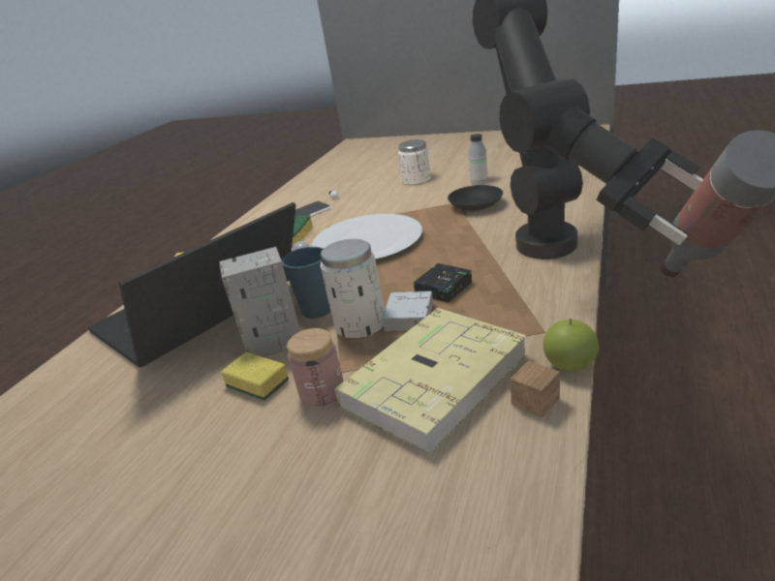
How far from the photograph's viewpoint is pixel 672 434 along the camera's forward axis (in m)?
1.460

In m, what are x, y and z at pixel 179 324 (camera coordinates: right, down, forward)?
(-0.358, 0.059, 0.974)

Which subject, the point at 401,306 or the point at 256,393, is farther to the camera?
the point at 401,306

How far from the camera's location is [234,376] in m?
0.853

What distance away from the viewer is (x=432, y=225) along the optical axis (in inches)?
51.64

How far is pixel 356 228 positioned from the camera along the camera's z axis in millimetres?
1347

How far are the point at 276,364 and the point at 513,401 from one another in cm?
35.7

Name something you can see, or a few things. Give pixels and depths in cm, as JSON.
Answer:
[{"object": "plate", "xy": [374, 230], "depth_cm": 132.2}, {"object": "bottle", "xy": [478, 161], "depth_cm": 146.5}]

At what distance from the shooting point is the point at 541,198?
1024 mm

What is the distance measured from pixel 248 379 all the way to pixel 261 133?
489.4 cm

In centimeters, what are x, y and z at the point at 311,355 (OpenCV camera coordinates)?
(-10.3, 8.9, 76.5)

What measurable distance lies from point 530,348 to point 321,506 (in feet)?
1.286

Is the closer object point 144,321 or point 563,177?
point 144,321

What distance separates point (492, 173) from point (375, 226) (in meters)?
0.423

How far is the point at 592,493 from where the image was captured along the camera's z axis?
134.1 centimetres

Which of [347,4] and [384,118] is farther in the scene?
[384,118]

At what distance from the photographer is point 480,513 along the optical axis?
24.19 inches

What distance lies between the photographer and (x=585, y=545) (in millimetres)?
1228
